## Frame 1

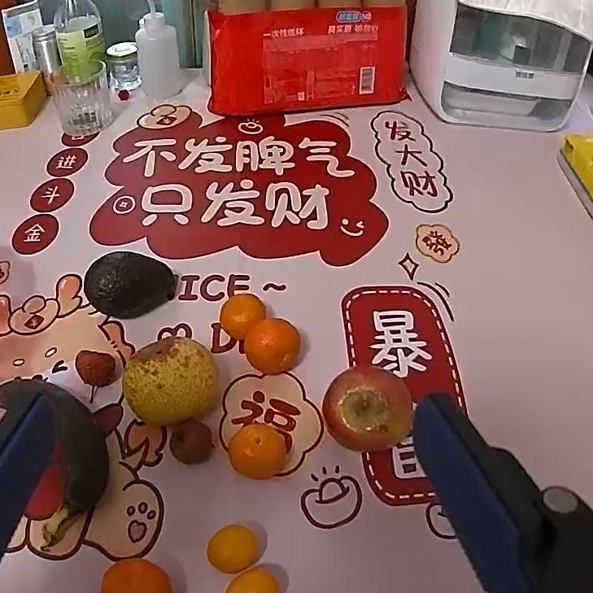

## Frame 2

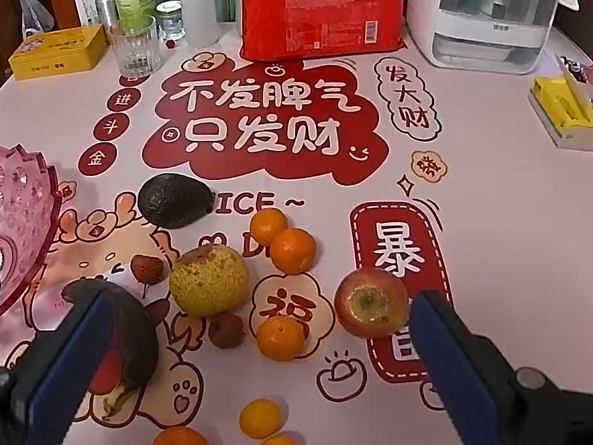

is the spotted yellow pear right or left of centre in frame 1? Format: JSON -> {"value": "left"}
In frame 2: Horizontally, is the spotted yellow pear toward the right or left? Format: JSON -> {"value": "left"}
